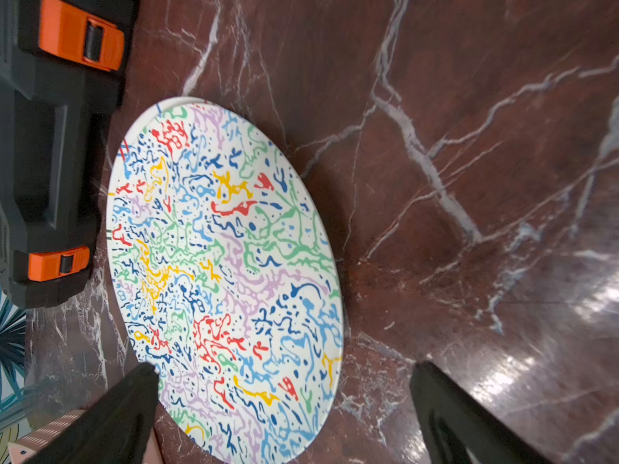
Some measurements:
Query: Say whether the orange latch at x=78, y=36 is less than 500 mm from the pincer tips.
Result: yes
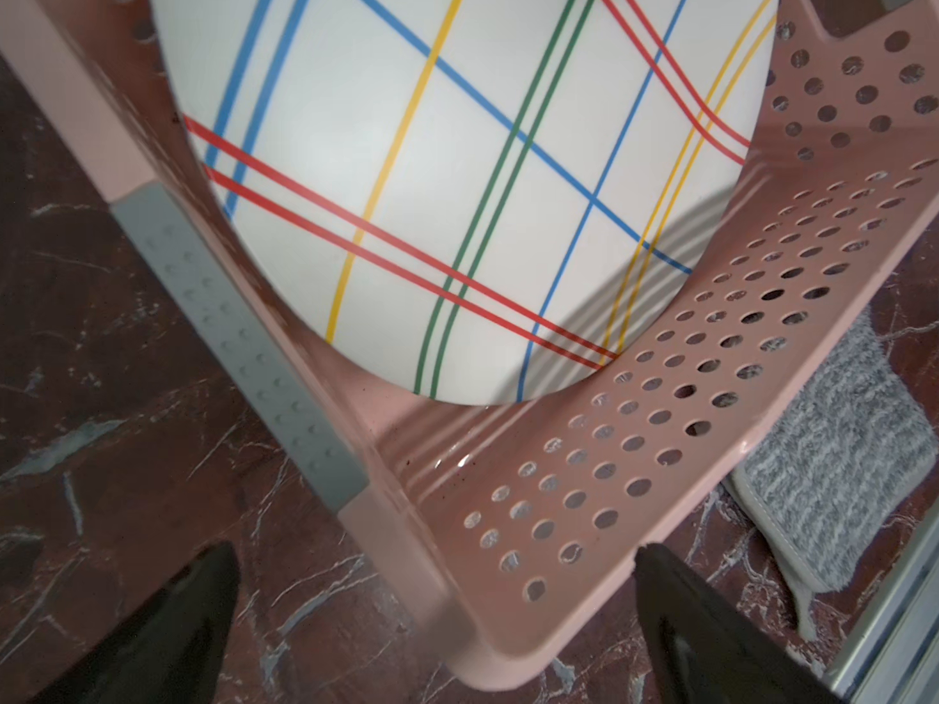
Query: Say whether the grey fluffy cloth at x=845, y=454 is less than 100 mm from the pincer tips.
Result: no
